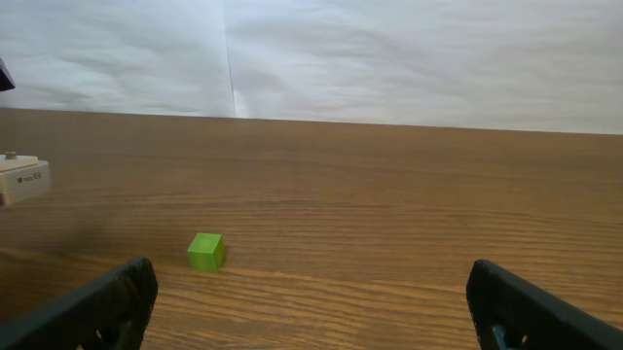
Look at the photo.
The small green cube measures 3.4 cm across.
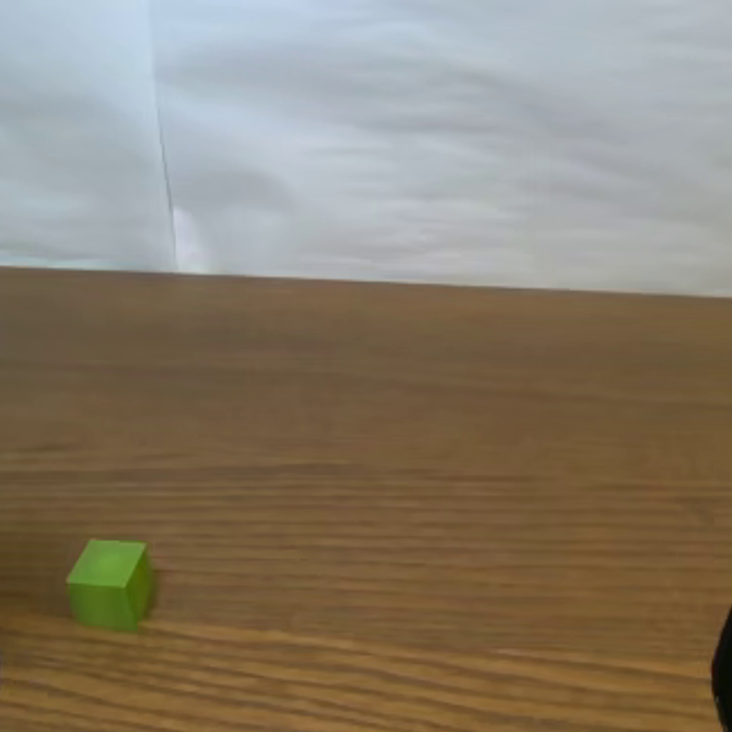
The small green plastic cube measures 3.4 cm across.
